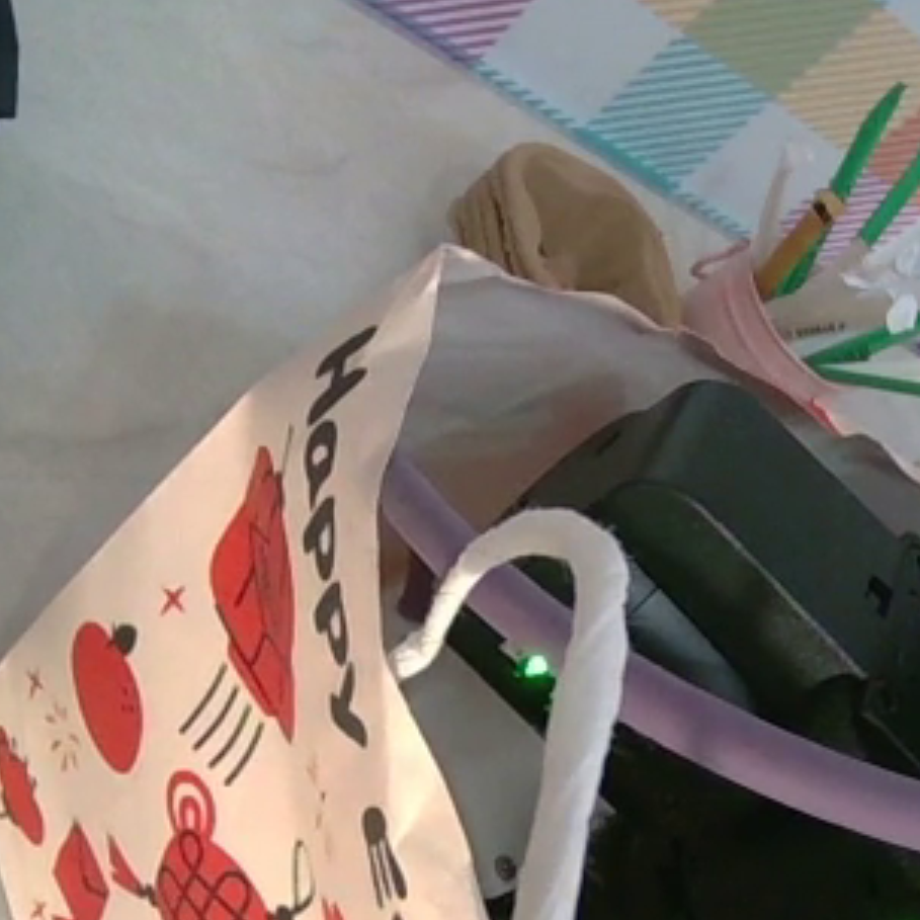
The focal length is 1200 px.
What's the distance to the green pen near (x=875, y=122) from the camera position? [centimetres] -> About 58.7 cm.
